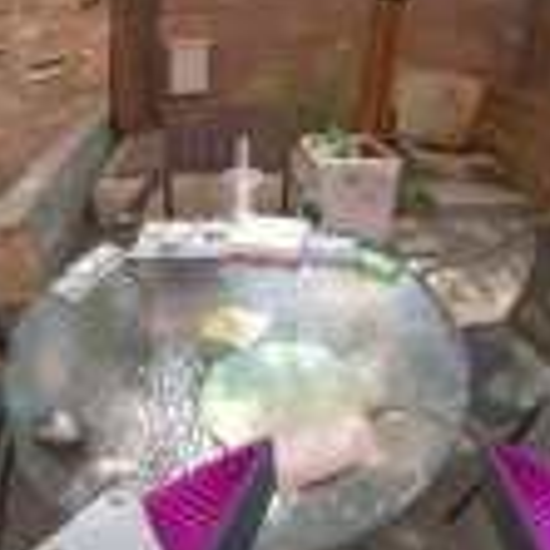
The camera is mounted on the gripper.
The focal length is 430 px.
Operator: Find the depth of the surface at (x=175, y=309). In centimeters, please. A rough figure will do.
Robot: 75 centimeters.
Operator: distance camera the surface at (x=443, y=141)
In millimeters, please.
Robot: 3769 millimeters.
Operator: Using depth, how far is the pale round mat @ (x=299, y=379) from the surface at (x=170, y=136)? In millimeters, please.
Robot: 1186 millimeters.
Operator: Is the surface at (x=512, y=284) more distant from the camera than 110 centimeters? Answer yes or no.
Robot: Yes.
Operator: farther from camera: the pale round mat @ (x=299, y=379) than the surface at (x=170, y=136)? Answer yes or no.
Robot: No.
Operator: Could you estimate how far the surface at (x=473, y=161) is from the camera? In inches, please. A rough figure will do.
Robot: 131 inches.
